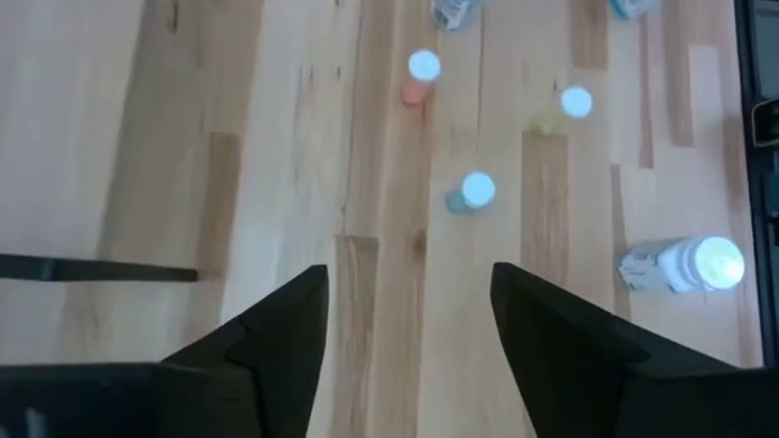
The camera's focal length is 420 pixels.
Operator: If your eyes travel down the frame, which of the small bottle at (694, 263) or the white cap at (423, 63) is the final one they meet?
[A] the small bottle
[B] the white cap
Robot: [A] the small bottle
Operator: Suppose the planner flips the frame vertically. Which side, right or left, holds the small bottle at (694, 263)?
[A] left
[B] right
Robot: [B] right
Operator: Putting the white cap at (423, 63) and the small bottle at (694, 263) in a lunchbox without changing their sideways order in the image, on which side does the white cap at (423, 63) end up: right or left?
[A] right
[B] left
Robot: [B] left
